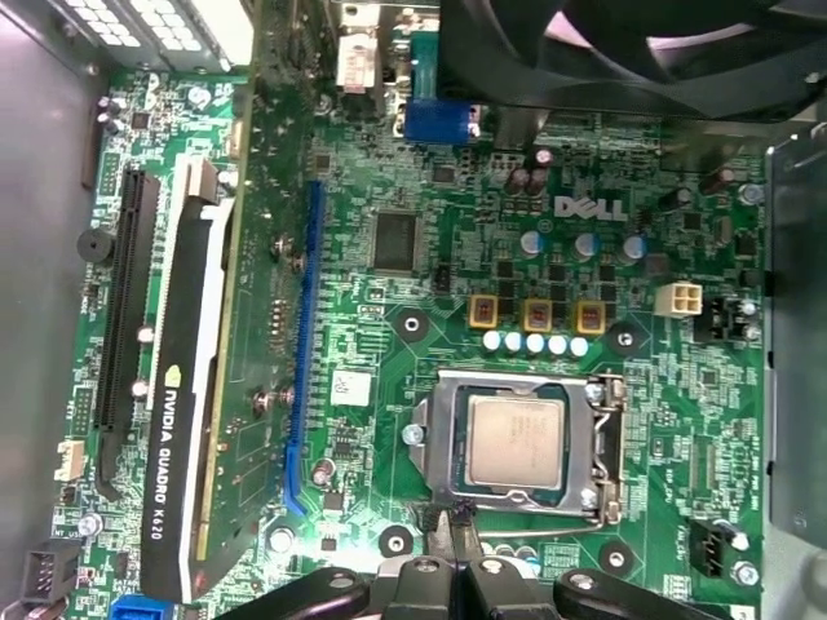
I'm about to grab the cpu @ (516, 441). How wide is it? Answer in a sentence.
The real-world width of the cpu @ (516, 441) is close to 3.2 centimetres.
Which one is farther, camera-wise: the cpu @ (516, 441) or the black fan @ (646, 53)? Answer in a sentence.
Between the black fan @ (646, 53) and the cpu @ (516, 441), the one that lies farther from the camera is the cpu.
Which of the graphics card @ (194, 388) and the green motherboard @ (427, 168) is the camera farther from? Answer in a sentence.
Of the graphics card @ (194, 388) and the green motherboard @ (427, 168), the camera is farther from the green motherboard.
